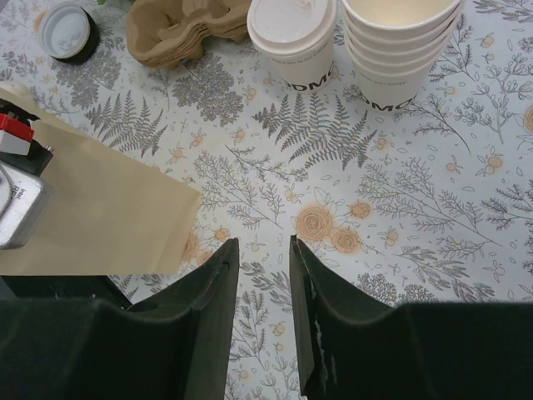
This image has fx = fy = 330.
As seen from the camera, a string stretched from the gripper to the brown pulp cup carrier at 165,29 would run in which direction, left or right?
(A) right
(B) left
B
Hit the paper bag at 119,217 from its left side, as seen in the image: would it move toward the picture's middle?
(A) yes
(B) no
A
